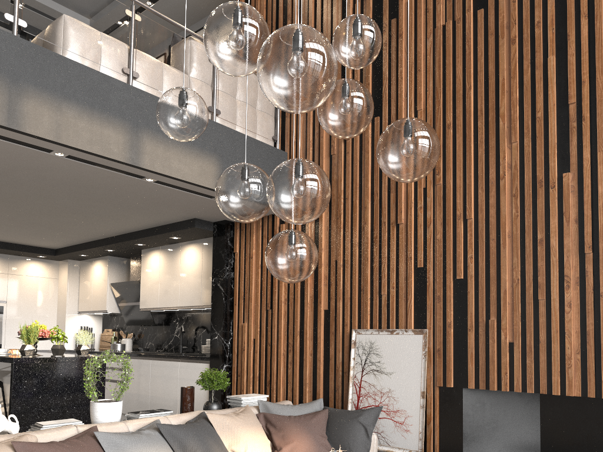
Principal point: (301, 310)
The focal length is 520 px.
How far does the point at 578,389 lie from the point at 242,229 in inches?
142

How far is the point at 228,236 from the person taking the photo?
5.63 metres

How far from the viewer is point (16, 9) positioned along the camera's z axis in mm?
3330

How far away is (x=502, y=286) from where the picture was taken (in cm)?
375

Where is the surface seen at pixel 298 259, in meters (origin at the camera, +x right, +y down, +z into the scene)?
(-0.01, -0.21, 2.19)

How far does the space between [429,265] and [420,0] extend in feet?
7.37

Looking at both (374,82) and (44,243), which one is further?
(44,243)

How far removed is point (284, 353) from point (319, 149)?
79.3 inches

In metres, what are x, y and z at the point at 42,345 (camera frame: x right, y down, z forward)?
(-3.98, 0.54, 7.93)

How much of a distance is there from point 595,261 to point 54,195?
4485mm

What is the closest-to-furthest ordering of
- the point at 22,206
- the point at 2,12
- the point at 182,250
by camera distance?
the point at 2,12 < the point at 22,206 < the point at 182,250

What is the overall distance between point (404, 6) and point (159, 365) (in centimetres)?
458

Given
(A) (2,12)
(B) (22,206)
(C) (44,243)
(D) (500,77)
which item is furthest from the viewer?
(C) (44,243)

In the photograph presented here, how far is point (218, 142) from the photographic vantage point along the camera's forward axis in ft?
14.8

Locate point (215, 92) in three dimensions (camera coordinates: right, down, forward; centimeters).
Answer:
(-77, -195, 460)

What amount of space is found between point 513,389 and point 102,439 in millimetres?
2769

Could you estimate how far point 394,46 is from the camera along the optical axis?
14.7 ft

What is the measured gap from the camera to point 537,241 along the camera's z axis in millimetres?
3643

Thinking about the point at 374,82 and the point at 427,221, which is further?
the point at 374,82

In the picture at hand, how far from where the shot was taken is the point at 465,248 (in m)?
3.98

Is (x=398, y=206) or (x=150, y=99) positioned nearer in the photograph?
(x=150, y=99)

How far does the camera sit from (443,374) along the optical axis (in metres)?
4.04

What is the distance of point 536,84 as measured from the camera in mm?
3684
